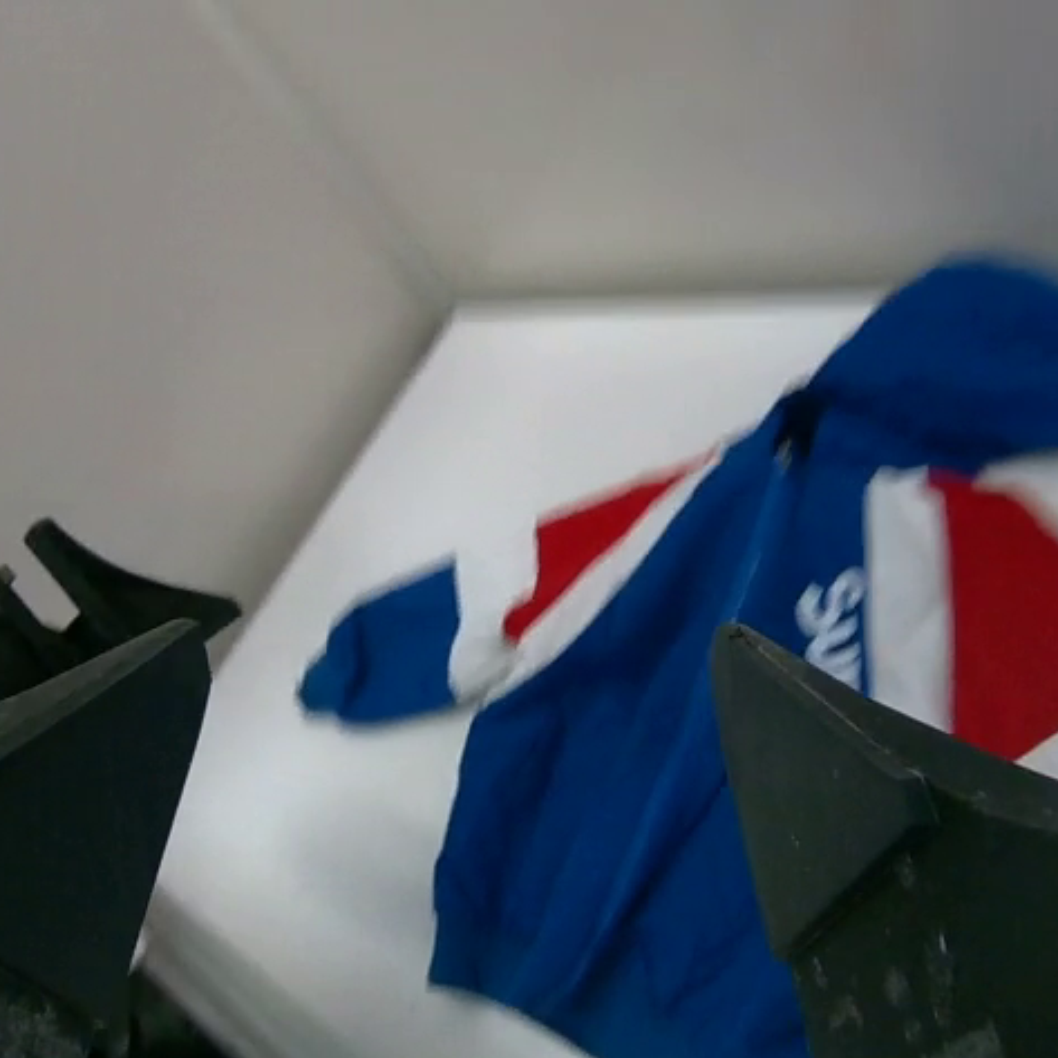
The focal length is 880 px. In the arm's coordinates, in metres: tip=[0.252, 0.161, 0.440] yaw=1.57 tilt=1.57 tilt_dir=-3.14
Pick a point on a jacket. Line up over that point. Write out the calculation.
Jacket: at (694, 739)
Where the gripper would land: (915, 1046)
Offset right in the picture ≈ -0.079 m
Offset up in the picture ≈ 0.174 m
Picture right, in the arm's axes = (cos(yaw), sin(yaw)) = (cos(1.57), sin(1.57)) = (0.001, 1.000)
Picture up, in the arm's axes = (-sin(yaw), cos(yaw)) = (-1.000, 0.001)
Move = offset right × picture right + offset up × picture up = -0.079 × (0.001, 1.000) + 0.174 × (-1.000, 0.001) = (-0.174, -0.079) m
New position = tip + move = (0.252, 0.161) + (-0.174, -0.079) = (0.078, 0.082) m
Length of the move = √((-0.174)² + (-0.079)²) = 0.191 m
Lined up to begin with (within 0.02 m)? 0.191 ≥ 0.02, so no
